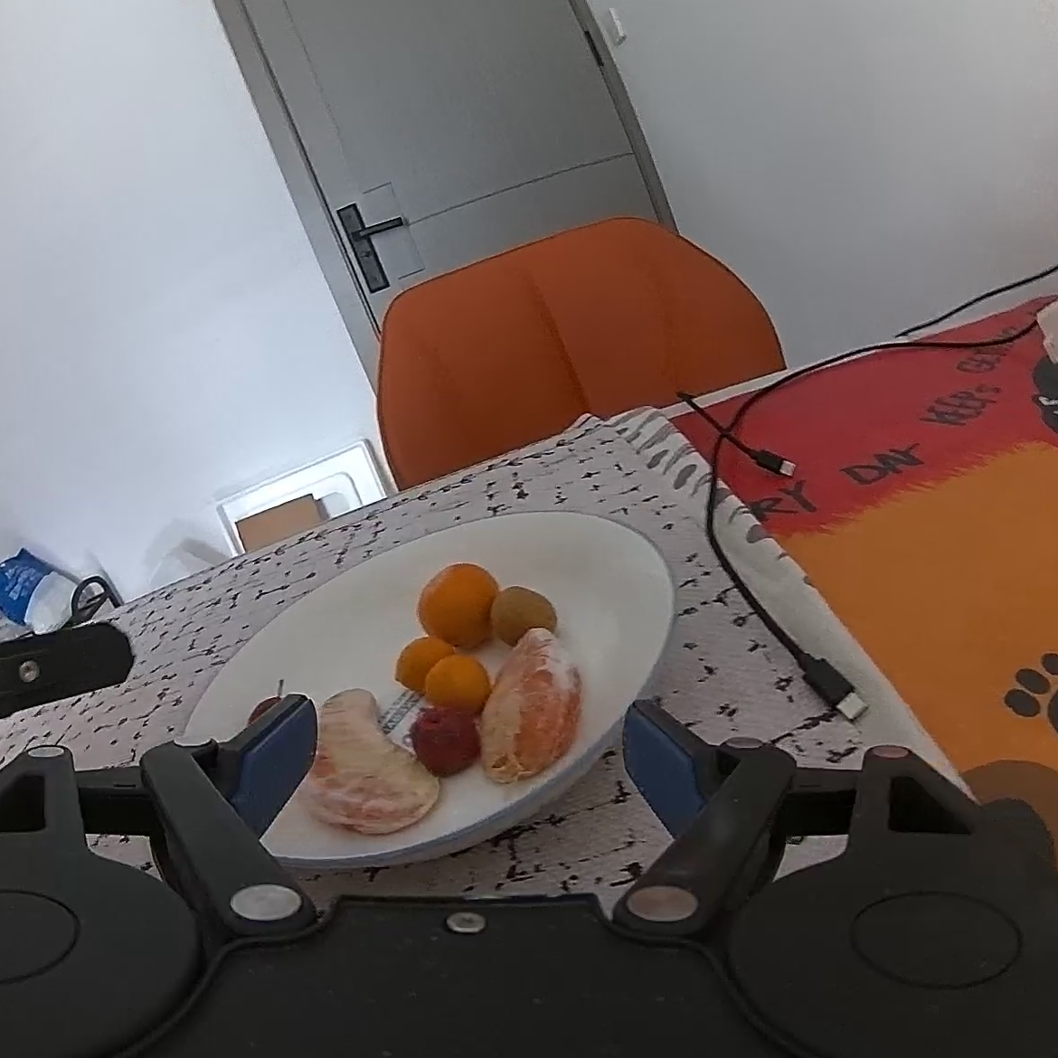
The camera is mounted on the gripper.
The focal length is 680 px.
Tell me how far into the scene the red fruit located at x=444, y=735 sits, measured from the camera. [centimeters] Looks like 23.0 cm.
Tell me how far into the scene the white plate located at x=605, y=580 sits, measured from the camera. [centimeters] Looks like 27.0 cm.
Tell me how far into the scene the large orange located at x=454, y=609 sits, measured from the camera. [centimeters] Looks like 28.9 cm.
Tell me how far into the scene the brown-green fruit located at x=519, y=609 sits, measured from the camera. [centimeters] Looks like 27.6 cm.
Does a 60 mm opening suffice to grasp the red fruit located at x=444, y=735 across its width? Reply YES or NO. YES
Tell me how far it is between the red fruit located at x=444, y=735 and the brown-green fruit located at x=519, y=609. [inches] Roughly 2.7 in in a straight line.
